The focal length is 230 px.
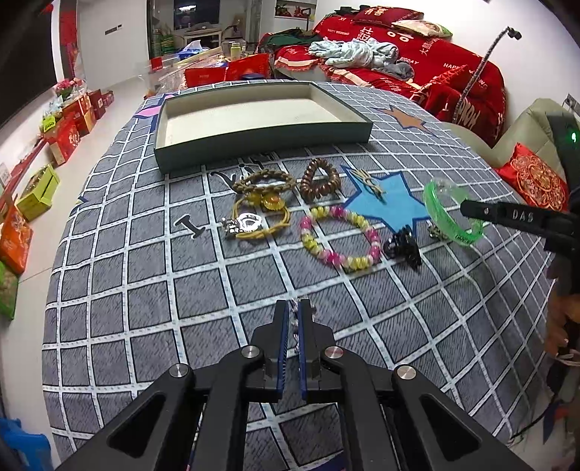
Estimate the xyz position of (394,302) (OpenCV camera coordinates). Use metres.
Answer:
(0.082, 0.052, 0.164)

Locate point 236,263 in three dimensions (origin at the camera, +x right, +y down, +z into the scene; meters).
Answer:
(-0.041, 0.021, 0.174)

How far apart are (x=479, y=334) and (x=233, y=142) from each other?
0.323 meters

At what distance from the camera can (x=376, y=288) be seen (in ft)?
0.558

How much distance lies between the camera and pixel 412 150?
1.091 ft

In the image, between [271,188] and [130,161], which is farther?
[130,161]

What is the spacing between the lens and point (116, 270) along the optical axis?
0.516 ft

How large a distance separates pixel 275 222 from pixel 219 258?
0.195ft

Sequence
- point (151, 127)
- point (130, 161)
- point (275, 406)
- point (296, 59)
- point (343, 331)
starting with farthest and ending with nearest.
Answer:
point (296, 59), point (151, 127), point (130, 161), point (343, 331), point (275, 406)

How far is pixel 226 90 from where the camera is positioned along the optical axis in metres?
0.360

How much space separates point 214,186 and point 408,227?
19.5 centimetres

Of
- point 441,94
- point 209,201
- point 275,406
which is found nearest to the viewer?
point 275,406

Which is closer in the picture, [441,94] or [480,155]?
[480,155]

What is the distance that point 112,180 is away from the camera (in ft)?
0.751

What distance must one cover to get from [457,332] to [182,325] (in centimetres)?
22.0

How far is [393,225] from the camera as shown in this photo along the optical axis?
0.708 feet

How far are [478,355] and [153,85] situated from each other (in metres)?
1.209

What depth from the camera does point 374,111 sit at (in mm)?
429

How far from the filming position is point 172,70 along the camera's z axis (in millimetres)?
718

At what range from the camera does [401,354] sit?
13.7 cm

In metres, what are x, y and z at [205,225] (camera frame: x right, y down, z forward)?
(-0.075, -0.010, 0.195)

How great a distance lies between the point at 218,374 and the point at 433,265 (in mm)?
203

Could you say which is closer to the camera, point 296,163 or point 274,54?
point 296,163
